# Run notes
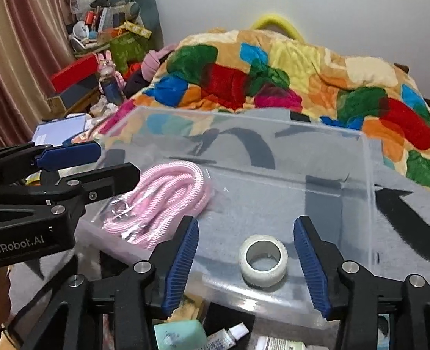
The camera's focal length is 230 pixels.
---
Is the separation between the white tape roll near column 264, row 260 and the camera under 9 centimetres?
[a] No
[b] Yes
a
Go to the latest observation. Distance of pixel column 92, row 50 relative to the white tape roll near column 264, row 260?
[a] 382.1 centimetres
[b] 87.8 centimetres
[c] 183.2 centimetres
c
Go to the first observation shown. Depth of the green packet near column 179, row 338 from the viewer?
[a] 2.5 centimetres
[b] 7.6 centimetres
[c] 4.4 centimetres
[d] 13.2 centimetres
d
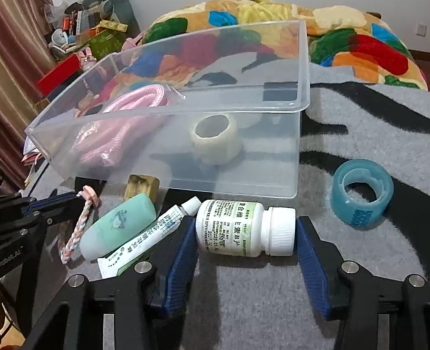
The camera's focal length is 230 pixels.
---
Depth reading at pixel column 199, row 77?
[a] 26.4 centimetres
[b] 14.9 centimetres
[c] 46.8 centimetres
a
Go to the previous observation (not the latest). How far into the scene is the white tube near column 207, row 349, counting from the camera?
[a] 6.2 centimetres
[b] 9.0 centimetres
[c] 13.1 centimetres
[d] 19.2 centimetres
c
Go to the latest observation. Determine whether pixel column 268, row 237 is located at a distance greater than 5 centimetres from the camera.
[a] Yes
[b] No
a
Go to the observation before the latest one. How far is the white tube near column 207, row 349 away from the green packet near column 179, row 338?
2.2 centimetres
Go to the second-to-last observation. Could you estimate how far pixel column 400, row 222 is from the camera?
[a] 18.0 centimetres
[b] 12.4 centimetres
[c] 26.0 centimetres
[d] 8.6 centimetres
a
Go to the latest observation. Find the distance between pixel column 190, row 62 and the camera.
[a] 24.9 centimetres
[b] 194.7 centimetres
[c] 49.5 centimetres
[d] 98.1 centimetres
a
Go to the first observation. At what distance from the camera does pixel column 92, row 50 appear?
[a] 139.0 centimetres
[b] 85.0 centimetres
a
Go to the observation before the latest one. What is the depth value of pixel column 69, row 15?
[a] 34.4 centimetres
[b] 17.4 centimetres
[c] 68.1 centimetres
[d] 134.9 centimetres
d
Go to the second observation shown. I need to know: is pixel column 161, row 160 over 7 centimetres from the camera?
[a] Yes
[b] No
a
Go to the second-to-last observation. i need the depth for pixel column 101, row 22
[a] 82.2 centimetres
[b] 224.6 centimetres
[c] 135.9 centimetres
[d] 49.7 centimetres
c
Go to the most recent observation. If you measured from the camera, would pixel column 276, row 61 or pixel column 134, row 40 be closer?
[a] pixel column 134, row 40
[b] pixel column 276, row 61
b
